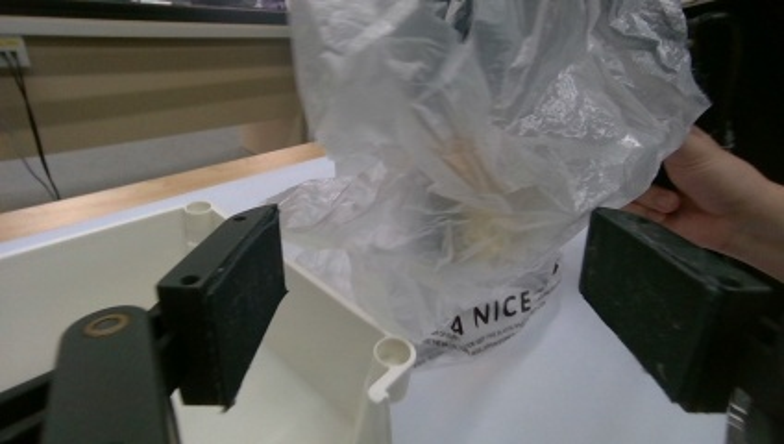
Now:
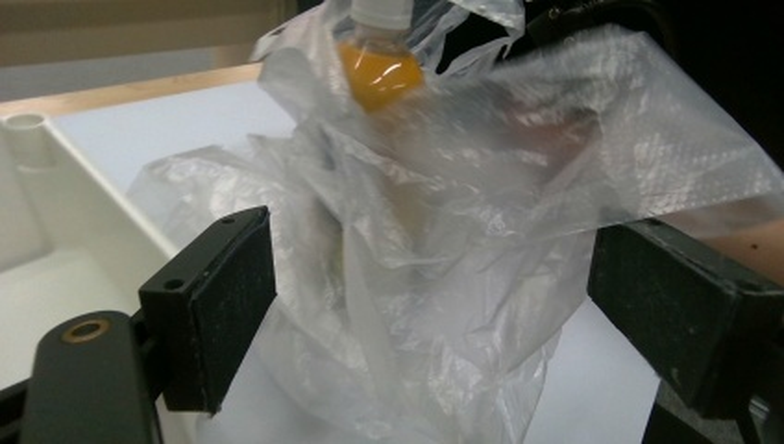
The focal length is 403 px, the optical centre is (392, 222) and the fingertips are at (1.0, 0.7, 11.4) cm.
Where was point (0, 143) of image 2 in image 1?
[180, 225]
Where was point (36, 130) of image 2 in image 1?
[208, 213]
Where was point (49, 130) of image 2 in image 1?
[215, 212]
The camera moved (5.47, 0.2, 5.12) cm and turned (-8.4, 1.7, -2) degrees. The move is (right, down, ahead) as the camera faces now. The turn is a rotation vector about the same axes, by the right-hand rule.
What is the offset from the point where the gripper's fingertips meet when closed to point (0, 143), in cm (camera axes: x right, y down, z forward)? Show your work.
Match in image 1: (180, 225)
Lens distortion: small
With the camera's turn undone = (180, 225) rotated by (8.4, -1.7, 2) degrees = (163, 157)
Disparity in x = 163 − 0 = 163 px
Pixels from centre = 163 − 392 = -229 px
Depth = (focal length × move right − pixels from centre × move ahead) / disparity = (403 × 5.47 − (-229) × 5.12) / 163 = (2204.41 − (-1172.48)) / 163 = 3376.89 / 163 = 20.7 cm
Right of the camera ≈ -20.3 cm
Down from the camera ≈ -4.1 cm
From the fingertips = (right, down, depth) − fingertips = (-20.3, -4.1, 20.7) − (1.0, 0.7, 11.4) = (-21.3, -4.8, 9.3) cm
Between the fingers? no
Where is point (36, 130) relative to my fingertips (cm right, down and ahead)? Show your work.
Match in image 1: (208, 213)
Lens distortion: small
With the camera's turn undone = (208, 213) rotated by (8.4, -1.7, 2) degrees = (192, 146)
Disparity in x = 192 − 36 = 156 px
Pixels from centre = 192 − 392 = -200 px
Depth = (focal length × move right − pixels from centre × move ahead) / disparity = (403 × 5.47 − (-200) × 5.12) / 156 = (2204.41 − (-1024)) / 156 = 3228.41 / 156 = 20.7 cm
Right of the camera ≈ -18.5 cm
Down from the camera ≈ -4.8 cm
From the fingertips = (right, down, depth) − fingertips = (-18.5, -4.8, 20.7) − (1.0, 0.7, 11.4) = (-19.5, -5.5, 9.3) cm
Between the fingers? no
